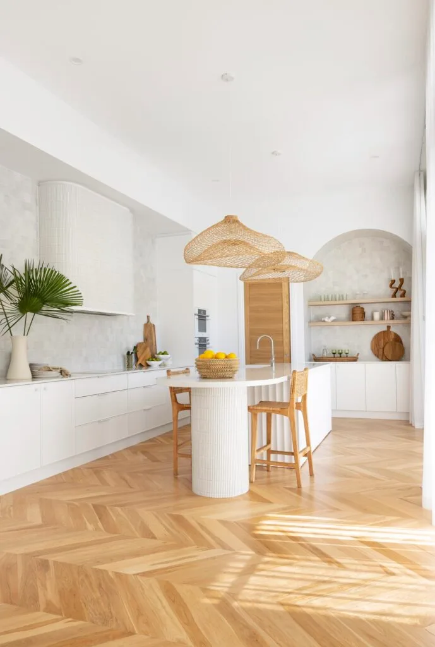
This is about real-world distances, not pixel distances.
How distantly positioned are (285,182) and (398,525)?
16.4 feet

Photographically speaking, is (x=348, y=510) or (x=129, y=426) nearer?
(x=348, y=510)

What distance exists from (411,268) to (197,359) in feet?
15.9

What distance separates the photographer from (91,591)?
7.42 feet

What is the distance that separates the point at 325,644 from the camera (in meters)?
1.81

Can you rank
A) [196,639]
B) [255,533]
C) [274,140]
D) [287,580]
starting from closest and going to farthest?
[196,639], [287,580], [255,533], [274,140]

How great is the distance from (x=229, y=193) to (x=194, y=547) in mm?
5611

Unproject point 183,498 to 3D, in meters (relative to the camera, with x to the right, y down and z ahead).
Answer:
(-0.24, 1.26, 3.57)

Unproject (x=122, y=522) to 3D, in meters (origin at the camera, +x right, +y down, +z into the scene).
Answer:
(-0.60, 1.25, 3.13)

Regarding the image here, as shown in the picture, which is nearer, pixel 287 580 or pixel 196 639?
pixel 196 639

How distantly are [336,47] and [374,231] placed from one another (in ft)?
12.8

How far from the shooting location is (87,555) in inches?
104

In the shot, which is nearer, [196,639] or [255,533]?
[196,639]

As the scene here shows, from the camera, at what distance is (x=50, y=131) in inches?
171

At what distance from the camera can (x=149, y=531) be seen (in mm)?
2961

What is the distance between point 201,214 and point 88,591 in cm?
619

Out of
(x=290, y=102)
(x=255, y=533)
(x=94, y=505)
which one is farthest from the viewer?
(x=290, y=102)

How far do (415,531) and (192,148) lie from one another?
14.4ft

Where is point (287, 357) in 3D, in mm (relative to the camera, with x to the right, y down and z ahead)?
(1066, 523, 7578)

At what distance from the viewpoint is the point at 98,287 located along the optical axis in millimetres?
5316

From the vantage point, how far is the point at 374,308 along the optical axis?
764cm

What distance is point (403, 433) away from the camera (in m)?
5.89

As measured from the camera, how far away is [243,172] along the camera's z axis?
252 inches
